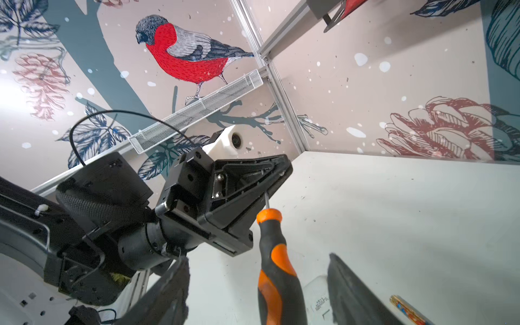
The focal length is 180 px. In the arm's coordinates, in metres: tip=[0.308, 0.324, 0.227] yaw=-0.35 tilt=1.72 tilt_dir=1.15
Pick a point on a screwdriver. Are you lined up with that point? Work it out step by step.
Screwdriver: at (274, 253)
Going straight down, the gripper lands at: (270, 287)
Gap right in the image ≈ 0.006 m
Gap up in the image ≈ 0.017 m
Image right, in the arm's axes = (cos(yaw), sin(yaw)) = (cos(-0.35), sin(-0.35)) = (0.939, -0.343)
Image up, in the arm's axes = (-sin(yaw), cos(yaw)) = (0.343, 0.939)
Move = gap right * image right + gap up * image up = 0.006 * (0.939, -0.343) + 0.017 * (0.343, 0.939) = (0.011, 0.014) m
Goal = tip + move = (0.308, 0.324) + (0.011, 0.014) = (0.319, 0.338) m
Distance to move = sqrt(0.011^2 + 0.014^2) = 0.018 m
Lined up (within 0.02 m)? 0.018 < 0.02, so yes
